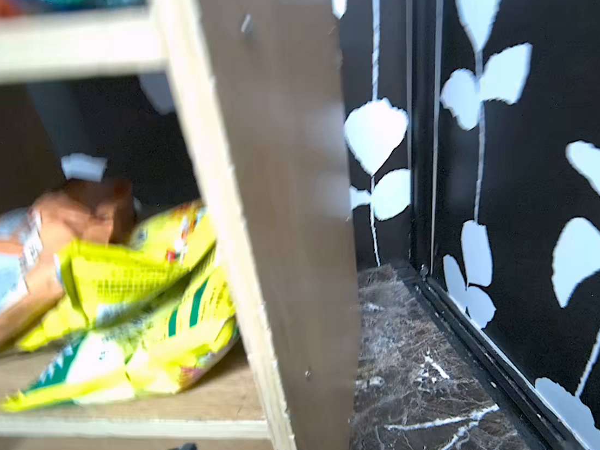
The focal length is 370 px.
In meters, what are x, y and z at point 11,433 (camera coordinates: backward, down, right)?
(-0.210, 0.100, -0.143)

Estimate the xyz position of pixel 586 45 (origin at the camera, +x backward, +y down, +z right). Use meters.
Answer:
(-0.268, -0.137, 0.232)

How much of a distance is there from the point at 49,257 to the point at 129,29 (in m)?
0.134

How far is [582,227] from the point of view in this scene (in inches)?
11.42

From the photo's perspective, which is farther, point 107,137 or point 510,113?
point 107,137

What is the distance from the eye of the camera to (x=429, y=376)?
0.377 m

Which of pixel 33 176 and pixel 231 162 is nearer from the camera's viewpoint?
pixel 231 162

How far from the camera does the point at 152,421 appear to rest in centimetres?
18.7

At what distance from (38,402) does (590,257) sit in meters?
0.402

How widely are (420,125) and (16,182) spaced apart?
0.473m

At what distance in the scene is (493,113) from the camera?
395 millimetres

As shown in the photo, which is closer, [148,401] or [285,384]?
[285,384]

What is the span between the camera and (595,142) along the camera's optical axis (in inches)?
10.59

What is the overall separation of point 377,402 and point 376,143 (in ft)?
1.137

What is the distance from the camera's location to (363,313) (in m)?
0.493

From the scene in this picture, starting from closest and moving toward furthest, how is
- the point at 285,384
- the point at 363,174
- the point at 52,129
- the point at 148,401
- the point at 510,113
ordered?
the point at 285,384 < the point at 148,401 < the point at 510,113 < the point at 52,129 < the point at 363,174

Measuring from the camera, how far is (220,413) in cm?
18.0

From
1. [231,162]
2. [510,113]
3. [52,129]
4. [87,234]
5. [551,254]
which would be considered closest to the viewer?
[231,162]

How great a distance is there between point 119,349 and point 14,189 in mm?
287

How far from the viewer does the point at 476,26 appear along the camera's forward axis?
15.94 inches

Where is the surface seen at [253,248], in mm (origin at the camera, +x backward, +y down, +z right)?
(-134, 8, -15)

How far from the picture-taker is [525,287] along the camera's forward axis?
1.237ft

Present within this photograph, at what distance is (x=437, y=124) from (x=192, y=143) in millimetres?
481
